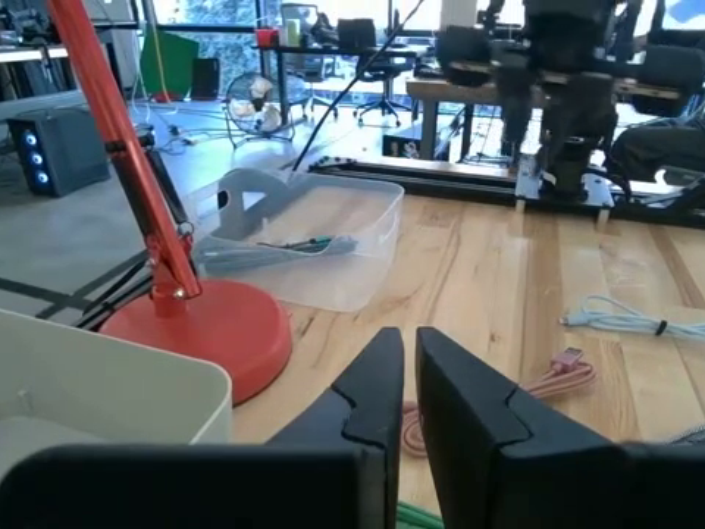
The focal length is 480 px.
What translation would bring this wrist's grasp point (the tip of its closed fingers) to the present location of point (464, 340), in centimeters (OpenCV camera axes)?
(8.0, 4.3, 28.5)

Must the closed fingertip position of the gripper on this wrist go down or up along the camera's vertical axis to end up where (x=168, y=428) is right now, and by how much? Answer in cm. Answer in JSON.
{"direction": "down", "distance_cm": 7.6}

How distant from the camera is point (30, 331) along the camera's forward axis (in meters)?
0.296

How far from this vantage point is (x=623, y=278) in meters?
0.483

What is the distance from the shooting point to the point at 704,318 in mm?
417

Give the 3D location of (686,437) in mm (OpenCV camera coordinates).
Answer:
(213, 110, 292)

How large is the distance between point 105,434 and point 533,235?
0.489m

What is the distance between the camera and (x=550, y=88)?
35.9cm

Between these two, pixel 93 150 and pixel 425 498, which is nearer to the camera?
pixel 425 498

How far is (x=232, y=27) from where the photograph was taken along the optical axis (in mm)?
4338

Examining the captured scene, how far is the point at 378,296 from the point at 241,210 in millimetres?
230

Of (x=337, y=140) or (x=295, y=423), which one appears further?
(x=337, y=140)

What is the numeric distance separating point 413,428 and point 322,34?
3882mm

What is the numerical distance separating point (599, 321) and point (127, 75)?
5129 millimetres

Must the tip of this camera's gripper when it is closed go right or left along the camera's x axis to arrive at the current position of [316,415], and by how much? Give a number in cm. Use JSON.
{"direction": "left", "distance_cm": 1.9}

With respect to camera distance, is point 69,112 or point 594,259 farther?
point 69,112

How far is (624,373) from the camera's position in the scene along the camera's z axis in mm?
354

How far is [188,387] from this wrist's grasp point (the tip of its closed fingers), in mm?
189

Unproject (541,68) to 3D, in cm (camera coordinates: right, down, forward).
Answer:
(14.3, -14.9, 35.6)

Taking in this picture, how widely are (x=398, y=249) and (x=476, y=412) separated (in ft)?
1.586

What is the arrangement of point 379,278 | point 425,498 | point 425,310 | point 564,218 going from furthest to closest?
point 564,218
point 379,278
point 425,310
point 425,498

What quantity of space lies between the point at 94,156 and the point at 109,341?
371.6 cm

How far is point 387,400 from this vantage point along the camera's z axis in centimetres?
7.1

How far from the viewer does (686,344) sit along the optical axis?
384 mm

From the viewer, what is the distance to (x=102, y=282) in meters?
2.241

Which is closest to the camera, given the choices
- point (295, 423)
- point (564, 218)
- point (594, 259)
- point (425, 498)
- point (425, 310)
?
point (295, 423)

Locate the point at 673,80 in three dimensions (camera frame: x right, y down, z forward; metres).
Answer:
(0.226, -0.130, 0.326)
